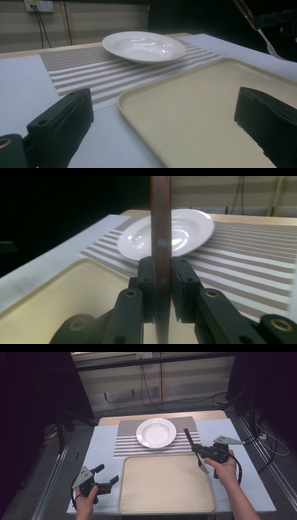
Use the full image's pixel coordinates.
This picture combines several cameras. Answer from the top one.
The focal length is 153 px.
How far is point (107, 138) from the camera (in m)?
0.187
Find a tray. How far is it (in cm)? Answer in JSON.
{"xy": [196, 101], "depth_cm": 26.4}
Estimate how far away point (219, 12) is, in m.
0.969
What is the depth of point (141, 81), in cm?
30.4
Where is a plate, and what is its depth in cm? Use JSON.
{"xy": [143, 47], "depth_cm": 44.5}
